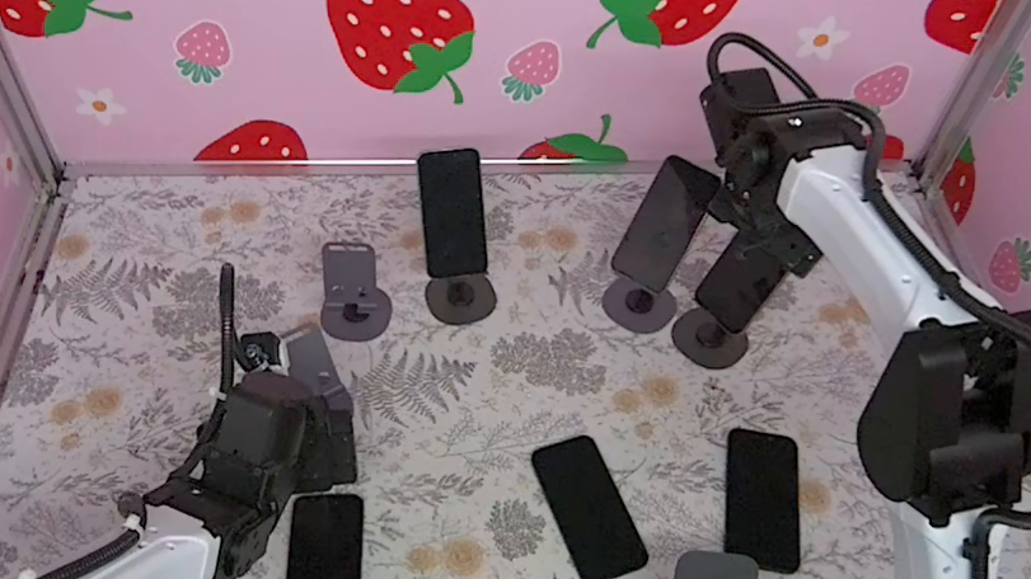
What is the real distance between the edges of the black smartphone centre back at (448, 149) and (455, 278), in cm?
14.5
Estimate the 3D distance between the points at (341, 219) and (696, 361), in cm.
46.7
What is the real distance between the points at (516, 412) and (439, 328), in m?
0.142
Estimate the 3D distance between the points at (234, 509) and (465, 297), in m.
0.480
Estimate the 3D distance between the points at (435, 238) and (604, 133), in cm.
33.7
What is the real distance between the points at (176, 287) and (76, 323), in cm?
11.8
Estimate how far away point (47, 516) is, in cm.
93.2
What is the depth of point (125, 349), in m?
1.057
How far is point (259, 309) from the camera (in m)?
1.093
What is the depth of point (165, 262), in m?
1.140
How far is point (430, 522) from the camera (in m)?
0.927
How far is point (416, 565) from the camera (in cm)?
90.0
